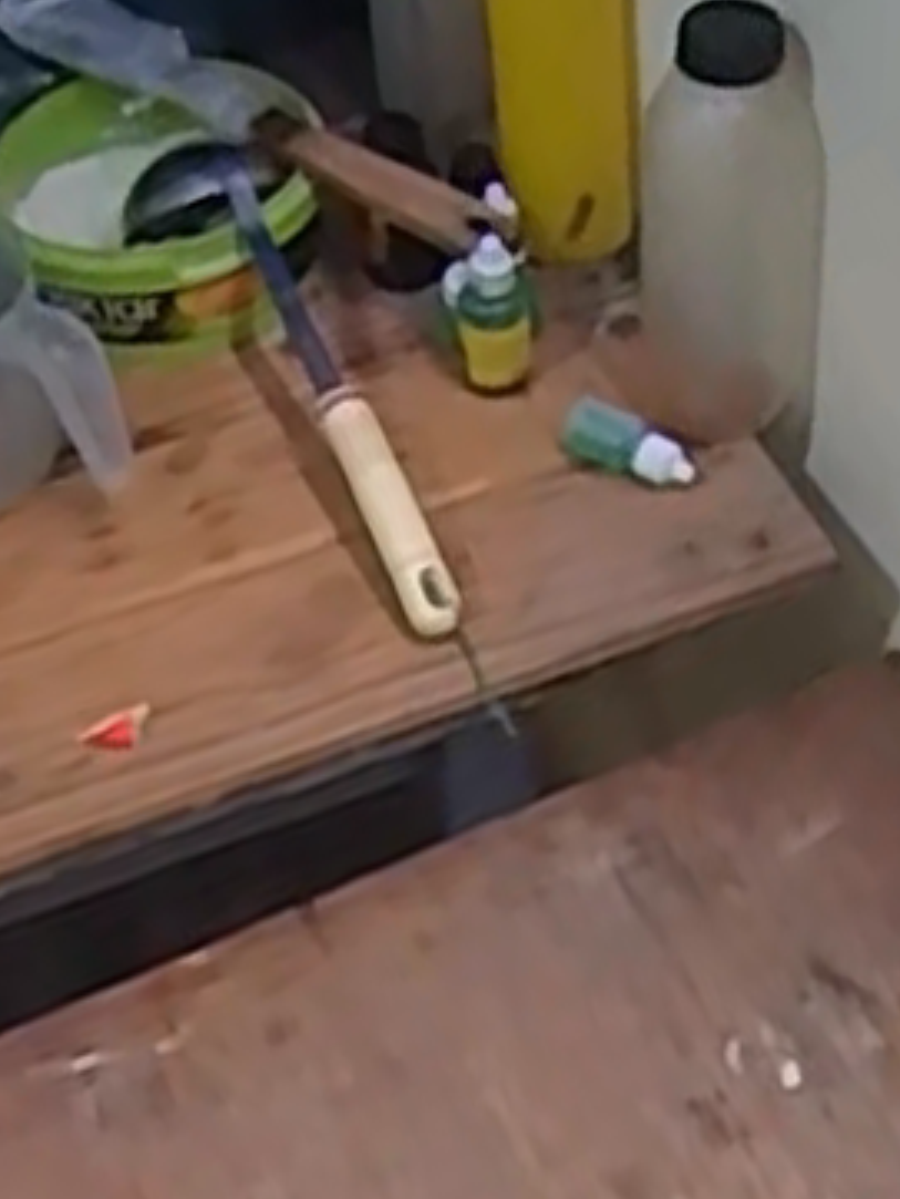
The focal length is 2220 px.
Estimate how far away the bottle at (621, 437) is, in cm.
92.3
